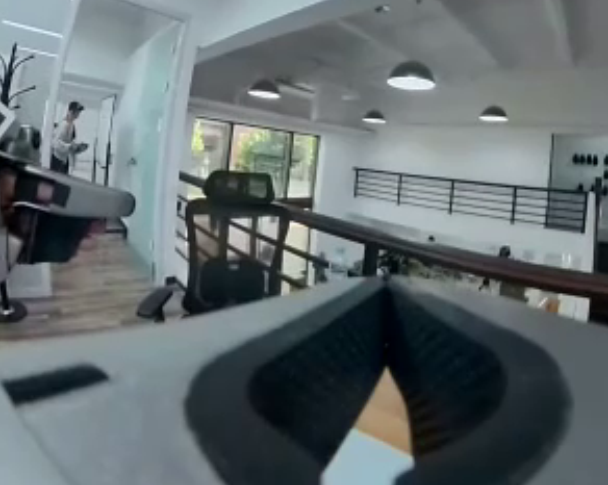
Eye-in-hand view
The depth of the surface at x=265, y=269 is 5.6 ft.
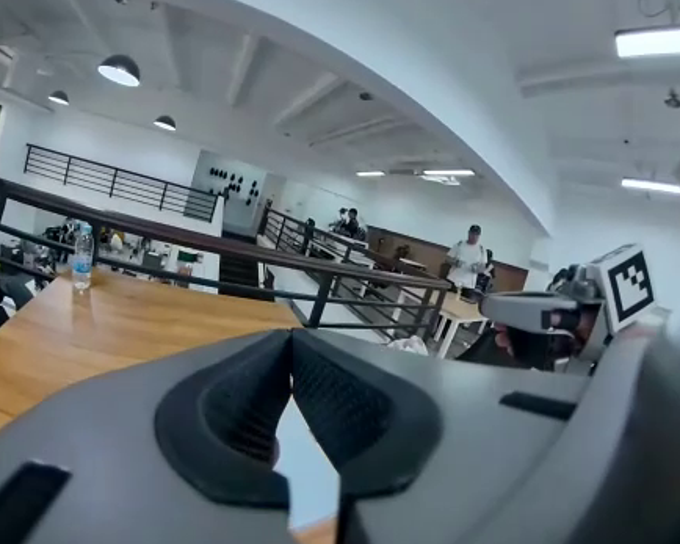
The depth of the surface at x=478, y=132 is 5.9 ft.
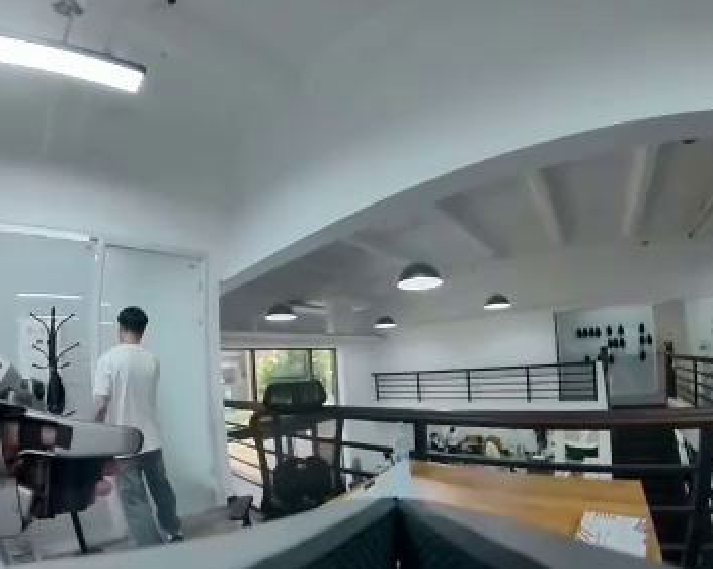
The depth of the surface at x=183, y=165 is 9.4 ft.
